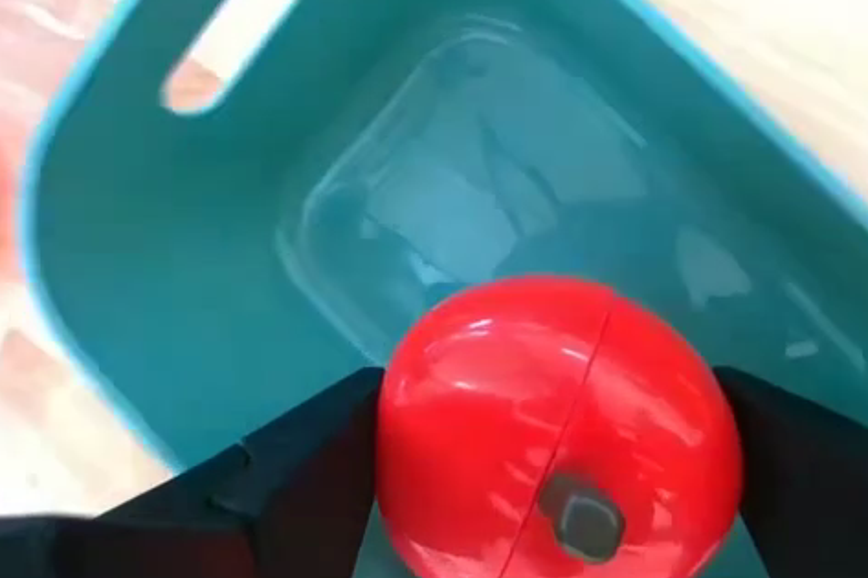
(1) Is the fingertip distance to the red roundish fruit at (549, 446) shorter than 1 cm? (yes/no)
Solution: no
